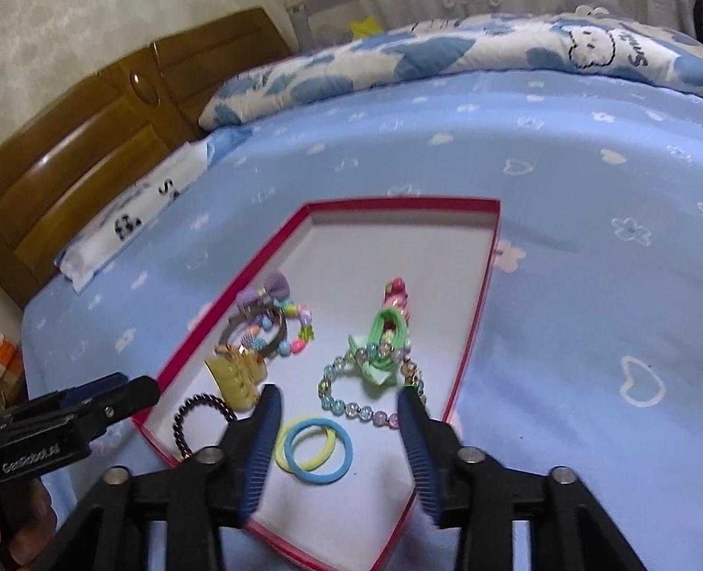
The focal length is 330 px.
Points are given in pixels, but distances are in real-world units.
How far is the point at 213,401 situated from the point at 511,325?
217 mm

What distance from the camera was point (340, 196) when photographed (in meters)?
0.404

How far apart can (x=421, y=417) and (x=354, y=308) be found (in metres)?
0.158

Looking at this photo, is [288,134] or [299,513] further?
[288,134]

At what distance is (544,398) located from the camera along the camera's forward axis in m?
0.152

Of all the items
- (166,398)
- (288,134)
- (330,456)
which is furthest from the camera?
(288,134)

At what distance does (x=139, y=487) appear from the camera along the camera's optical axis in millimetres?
59

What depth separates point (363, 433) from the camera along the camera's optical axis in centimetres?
17.3

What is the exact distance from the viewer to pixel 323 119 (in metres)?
0.736

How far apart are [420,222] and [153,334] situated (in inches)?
12.35

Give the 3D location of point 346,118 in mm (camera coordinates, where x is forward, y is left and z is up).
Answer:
(669, 8, 374)

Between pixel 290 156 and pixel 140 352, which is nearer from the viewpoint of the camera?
pixel 140 352

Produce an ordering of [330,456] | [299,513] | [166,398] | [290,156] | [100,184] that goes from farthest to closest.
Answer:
[100,184]
[290,156]
[166,398]
[330,456]
[299,513]

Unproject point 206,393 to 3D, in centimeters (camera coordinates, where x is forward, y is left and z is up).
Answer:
(23.2, 11.5, -8.5)

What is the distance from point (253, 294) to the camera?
27.8 cm

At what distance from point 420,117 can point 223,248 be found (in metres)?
0.405

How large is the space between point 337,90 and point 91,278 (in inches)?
33.50

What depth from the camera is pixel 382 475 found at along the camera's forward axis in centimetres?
15.1

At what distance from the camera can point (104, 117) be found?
82.9cm

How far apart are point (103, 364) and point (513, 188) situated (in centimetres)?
51.5

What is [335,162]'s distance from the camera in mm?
496

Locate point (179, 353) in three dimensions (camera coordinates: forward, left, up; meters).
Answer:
(0.241, 0.143, -0.054)

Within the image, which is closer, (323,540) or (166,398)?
(323,540)
